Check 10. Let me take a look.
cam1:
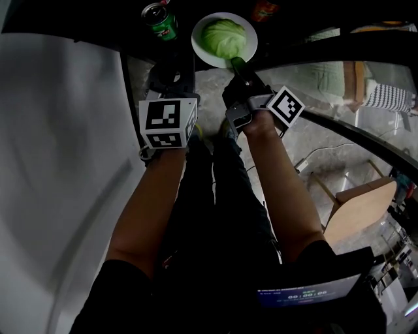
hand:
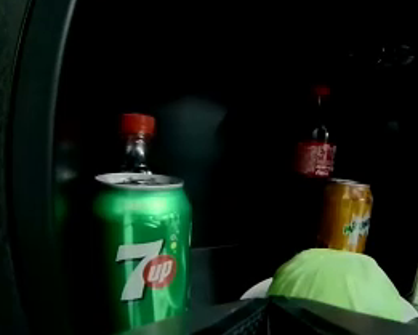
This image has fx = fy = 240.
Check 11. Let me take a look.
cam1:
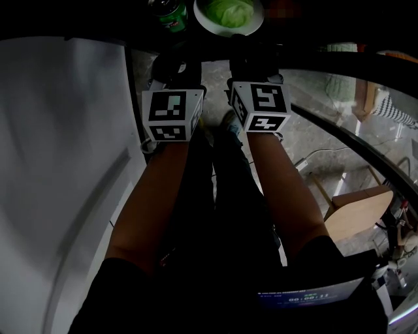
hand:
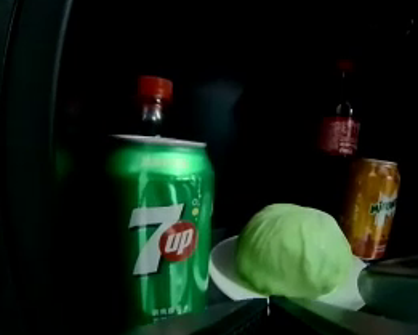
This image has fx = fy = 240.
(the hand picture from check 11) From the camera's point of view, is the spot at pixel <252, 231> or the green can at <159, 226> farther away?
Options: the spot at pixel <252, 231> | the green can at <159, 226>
the spot at pixel <252, 231>
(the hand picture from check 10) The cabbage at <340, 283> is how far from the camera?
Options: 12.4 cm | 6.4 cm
12.4 cm
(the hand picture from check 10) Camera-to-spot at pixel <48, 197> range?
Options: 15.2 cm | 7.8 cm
7.8 cm
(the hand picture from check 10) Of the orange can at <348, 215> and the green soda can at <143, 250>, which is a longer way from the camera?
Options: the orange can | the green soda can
the orange can
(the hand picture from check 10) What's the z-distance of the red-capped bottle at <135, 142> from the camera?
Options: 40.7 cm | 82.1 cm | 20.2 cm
20.2 cm
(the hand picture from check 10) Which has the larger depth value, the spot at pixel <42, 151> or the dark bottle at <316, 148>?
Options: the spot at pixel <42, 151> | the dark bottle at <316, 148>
the dark bottle at <316, 148>
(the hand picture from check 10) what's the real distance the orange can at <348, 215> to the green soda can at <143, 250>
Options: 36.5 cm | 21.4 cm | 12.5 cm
21.4 cm
